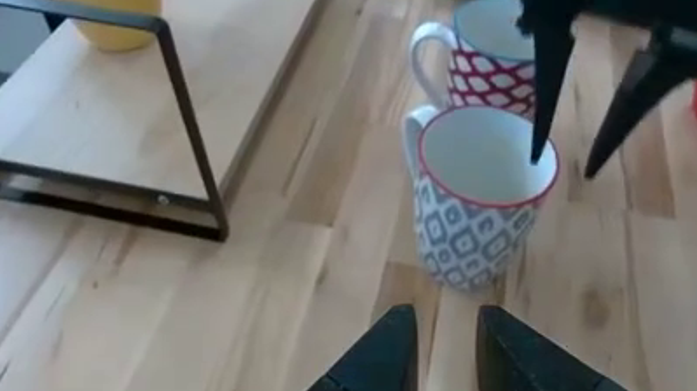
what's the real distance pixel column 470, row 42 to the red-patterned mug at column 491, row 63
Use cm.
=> Approx. 2.2 cm
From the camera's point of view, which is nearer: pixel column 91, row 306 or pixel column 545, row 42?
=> Pixel column 545, row 42
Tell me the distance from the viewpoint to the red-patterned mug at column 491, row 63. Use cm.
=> Approx. 39.8 cm
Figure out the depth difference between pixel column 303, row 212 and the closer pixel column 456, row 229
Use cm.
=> Approx. 10.7 cm
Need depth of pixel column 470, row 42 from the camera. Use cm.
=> Approx. 40.3 cm
